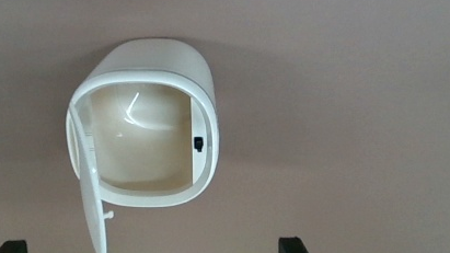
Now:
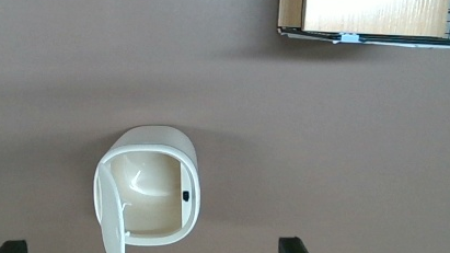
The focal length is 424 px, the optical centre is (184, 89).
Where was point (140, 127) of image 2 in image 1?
[135, 41]
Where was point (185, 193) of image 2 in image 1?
[198, 139]
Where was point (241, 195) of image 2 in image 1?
[270, 129]
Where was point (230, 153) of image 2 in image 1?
[258, 76]
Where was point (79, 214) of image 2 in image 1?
[61, 151]
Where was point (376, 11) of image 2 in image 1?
out of view
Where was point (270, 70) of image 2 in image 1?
out of view
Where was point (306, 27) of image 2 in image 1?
out of view
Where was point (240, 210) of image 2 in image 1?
[267, 148]
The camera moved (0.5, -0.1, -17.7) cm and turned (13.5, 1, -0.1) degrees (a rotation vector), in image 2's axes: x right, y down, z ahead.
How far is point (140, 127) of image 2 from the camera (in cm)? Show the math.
Match in image 1: (135, 41)
Lens distortion: small
With the camera's turn undone = (135, 41) rotated by (-13.5, -1, 0.1) degrees = (127, 141)
Parallax in y = 141 - 127 = 14 px
Pixels from centre = 141 - 89 = 52 px
Depth = (focal length * move down - pixels from centre * move ahead) / parallax = (424 * (-0.1) - 52 * (-17.7)) / 14 = (-42.4 - (-920.4)) / 14 = 878 / 14 = 62.7 cm
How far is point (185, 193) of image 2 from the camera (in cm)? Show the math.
Match in image 1: (198, 139)
Lens distortion: small
With the camera's turn undone = (198, 139) rotated by (-13.5, -1, 0.1) degrees = (191, 245)
Parallax in y = 245 - 193 = 52 px
Pixels from centre = 245 - 89 = 156 px
Depth = (focal length * move down - pixels from centre * move ahead) / parallax = (424 * (-0.1) - 156 * (-17.7)) / 52 = (-42.4 - (-2761.2)) / 52 = 2718.8 / 52 = 52.3 cm
